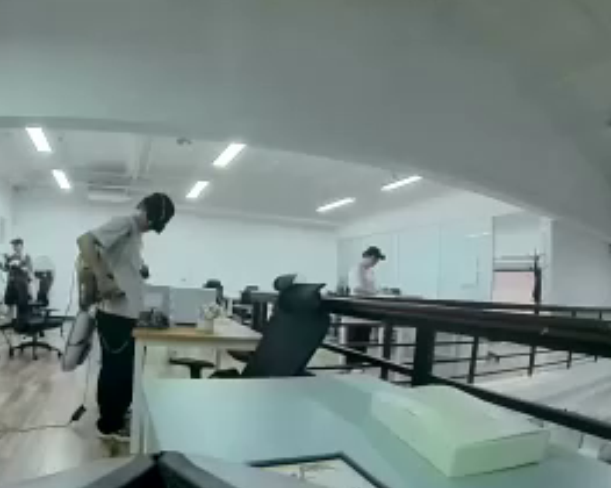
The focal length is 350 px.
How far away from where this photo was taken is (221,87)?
242.6cm

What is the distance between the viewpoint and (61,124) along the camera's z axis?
200.9cm

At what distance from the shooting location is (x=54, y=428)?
1.725 metres

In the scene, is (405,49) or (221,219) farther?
(221,219)

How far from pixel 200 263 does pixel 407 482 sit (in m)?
4.724

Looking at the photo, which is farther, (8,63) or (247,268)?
(247,268)

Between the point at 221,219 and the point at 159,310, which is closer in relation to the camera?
the point at 159,310

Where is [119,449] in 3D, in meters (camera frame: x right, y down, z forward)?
(-1.037, 1.260, 1.689)

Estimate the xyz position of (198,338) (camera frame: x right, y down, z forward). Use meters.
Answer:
(-0.568, 0.522, 1.839)

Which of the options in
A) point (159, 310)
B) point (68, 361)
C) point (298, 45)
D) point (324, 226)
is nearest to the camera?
point (68, 361)

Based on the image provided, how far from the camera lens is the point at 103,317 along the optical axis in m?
1.740

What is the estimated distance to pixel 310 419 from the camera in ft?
2.527

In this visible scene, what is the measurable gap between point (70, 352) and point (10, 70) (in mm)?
1998

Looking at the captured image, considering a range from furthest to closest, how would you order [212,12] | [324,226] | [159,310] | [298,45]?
1. [324,226]
2. [298,45]
3. [212,12]
4. [159,310]

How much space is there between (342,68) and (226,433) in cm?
283.8

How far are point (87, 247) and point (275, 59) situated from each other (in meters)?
1.943

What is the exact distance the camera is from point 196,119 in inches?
93.59

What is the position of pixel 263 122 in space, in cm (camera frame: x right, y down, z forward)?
(-27.5, -91.0, 261.6)

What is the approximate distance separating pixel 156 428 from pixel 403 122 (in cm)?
313.4

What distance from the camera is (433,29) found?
3050 millimetres

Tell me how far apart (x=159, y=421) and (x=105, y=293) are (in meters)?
1.316

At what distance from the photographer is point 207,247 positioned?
5.010 m

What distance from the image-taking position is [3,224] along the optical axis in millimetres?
3994
